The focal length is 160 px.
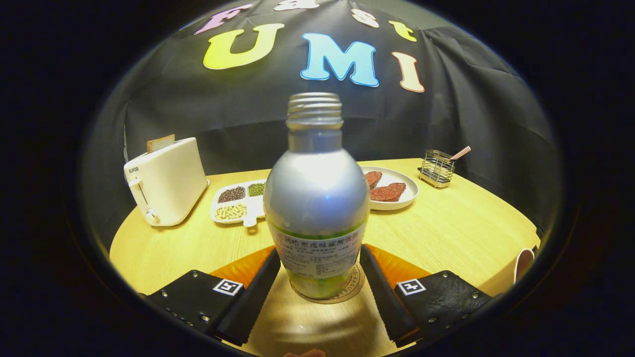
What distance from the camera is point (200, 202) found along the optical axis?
0.306 meters

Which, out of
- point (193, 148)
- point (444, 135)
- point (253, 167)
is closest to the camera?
point (193, 148)

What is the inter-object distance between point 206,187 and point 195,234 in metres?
0.195

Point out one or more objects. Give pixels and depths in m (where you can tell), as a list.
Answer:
- wooden table (456, 233): 0.212 m
- white plate (411, 193)
- wire holder (436, 168)
- round coaster (353, 291): 0.138 m
- silver bottle (316, 198): 0.072 m
- cup (523, 263)

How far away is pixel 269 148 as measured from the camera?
20.63 inches

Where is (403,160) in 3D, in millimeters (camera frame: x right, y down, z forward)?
(341, -117, 621)

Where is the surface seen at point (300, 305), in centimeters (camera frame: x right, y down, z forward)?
(-2.3, 14.7, 12.4)

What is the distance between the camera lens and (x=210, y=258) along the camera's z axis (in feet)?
0.576

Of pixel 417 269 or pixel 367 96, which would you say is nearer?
pixel 417 269

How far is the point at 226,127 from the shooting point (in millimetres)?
445

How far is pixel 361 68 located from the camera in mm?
491

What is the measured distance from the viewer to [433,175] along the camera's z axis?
1.342ft

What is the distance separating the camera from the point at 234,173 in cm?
46.9

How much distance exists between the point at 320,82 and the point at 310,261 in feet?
2.047

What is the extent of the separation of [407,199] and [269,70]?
615 millimetres

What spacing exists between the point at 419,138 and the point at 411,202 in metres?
0.628

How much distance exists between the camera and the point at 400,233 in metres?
0.235

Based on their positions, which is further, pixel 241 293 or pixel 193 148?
pixel 193 148
